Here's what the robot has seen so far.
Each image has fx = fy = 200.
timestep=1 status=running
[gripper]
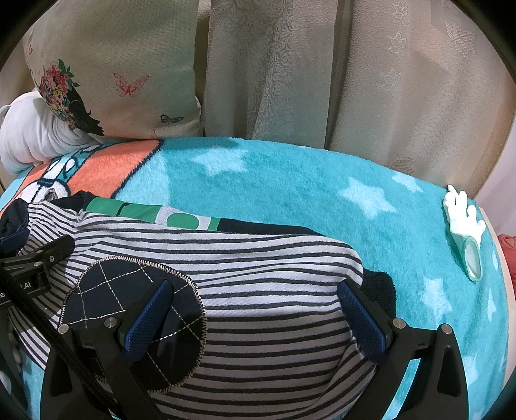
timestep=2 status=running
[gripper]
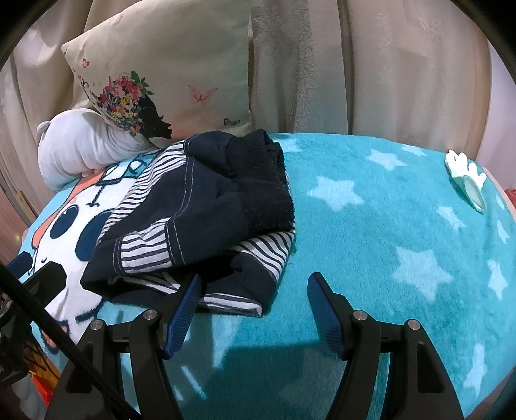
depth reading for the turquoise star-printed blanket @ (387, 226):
0.147 m.
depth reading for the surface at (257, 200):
0.115 m.
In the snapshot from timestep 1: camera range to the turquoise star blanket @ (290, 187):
0.167 m.
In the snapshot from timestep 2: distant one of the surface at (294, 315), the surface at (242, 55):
The surface at (242, 55).
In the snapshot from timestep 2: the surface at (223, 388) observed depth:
0.085 m.
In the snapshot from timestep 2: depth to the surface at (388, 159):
0.215 m.
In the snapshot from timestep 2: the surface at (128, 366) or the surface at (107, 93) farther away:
The surface at (107, 93).
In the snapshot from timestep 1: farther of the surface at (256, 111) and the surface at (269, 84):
The surface at (256, 111).
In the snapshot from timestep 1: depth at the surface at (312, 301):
0.095 m.
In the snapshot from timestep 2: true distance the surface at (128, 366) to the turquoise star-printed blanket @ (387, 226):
0.239 m.
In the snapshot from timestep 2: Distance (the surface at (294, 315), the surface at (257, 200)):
0.074 m.
